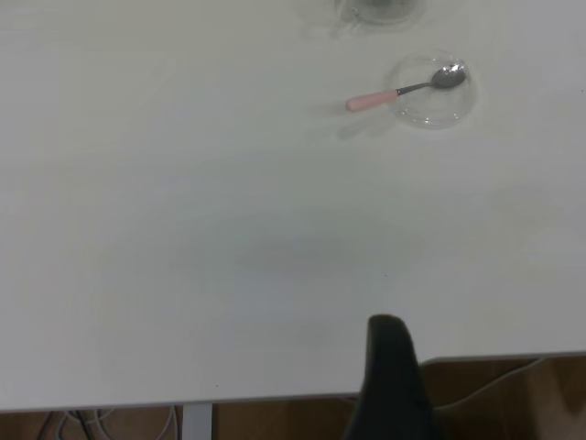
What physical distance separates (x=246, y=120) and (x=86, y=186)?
166mm

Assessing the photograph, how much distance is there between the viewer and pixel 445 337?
1.535 ft

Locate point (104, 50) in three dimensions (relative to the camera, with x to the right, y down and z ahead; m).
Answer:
(-0.206, -0.186, 0.599)

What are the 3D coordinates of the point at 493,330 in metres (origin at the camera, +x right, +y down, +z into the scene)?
(0.162, 0.087, 0.470)

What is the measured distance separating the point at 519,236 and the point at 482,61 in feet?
0.646

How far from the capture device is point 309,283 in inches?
19.25

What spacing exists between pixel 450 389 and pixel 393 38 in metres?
0.810

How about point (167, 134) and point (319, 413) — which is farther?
point (319, 413)

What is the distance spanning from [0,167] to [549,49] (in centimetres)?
56.3

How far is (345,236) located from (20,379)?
0.295 meters

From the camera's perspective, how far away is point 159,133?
556 millimetres

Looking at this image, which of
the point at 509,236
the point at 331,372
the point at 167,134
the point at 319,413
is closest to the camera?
the point at 331,372

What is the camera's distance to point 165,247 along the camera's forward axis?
0.506 meters

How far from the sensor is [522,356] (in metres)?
0.461

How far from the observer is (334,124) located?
558 millimetres

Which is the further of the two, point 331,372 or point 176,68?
point 176,68

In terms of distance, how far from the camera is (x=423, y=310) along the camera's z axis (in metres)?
0.478

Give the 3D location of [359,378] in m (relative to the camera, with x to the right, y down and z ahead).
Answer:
(0.049, 0.123, 0.455)

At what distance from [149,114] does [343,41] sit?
0.713 feet

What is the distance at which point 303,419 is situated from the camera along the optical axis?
1.154 meters

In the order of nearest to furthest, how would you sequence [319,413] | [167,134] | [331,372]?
[331,372] → [167,134] → [319,413]

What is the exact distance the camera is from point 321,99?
570mm

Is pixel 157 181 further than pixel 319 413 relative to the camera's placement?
No
